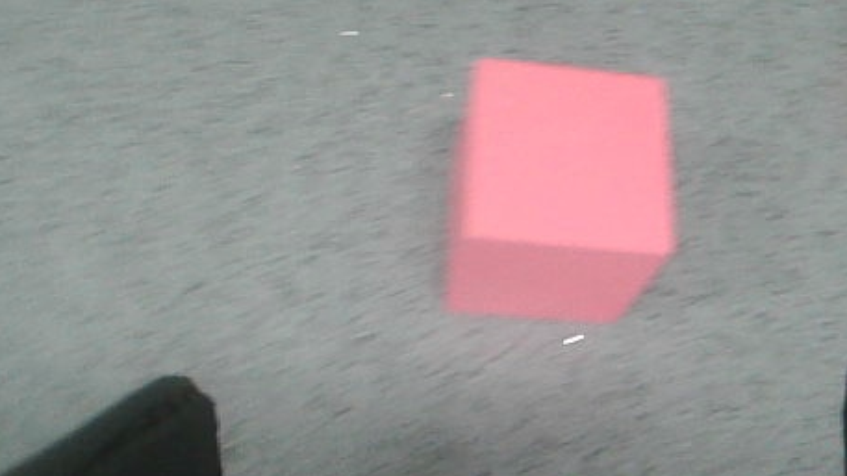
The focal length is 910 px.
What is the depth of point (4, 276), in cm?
28.0
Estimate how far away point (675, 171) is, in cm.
34.4
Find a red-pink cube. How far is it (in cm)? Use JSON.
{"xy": [562, 210], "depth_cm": 25.7}
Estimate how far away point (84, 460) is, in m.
0.080
